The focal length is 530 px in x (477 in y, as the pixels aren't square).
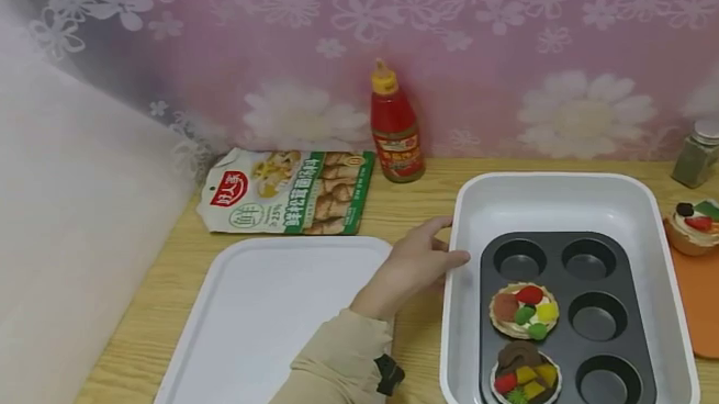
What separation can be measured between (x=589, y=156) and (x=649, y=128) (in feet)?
0.327

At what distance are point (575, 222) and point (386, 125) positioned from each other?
0.289 m

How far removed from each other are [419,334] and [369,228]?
0.644ft

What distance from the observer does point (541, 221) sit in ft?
2.125

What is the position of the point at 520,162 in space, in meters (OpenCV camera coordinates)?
(0.250, -0.068, 0.795)

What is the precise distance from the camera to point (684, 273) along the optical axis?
592 millimetres

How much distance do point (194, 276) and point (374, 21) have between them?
432 mm

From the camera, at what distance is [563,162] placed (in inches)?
30.68

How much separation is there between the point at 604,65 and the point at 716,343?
1.270 feet

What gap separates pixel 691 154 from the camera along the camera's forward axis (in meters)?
0.650

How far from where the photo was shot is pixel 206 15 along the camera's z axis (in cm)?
67.5

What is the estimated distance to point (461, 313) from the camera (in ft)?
1.983

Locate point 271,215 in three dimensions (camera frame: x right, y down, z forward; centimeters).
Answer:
(-12.1, 2.1, 79.3)

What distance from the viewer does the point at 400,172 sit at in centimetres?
78.1

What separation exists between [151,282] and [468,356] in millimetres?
433

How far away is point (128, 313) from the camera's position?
72.4cm

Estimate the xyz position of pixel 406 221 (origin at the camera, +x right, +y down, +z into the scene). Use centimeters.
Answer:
(6.8, 3.1, 75.8)

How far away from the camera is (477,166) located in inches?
32.12
